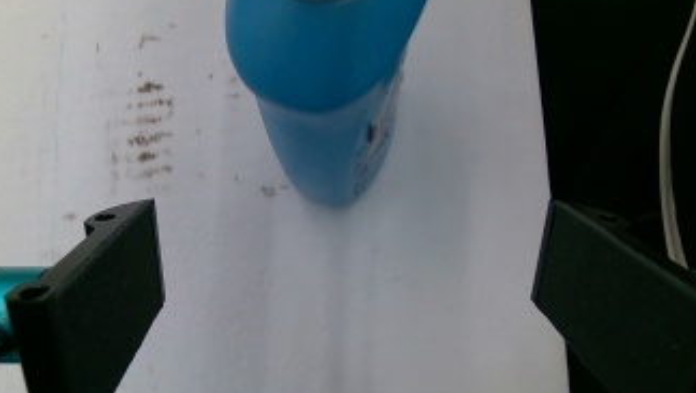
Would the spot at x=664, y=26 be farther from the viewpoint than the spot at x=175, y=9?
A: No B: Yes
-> B
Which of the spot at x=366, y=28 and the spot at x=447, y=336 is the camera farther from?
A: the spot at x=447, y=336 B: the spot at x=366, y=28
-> A
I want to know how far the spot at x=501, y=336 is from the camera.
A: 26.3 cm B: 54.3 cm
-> A
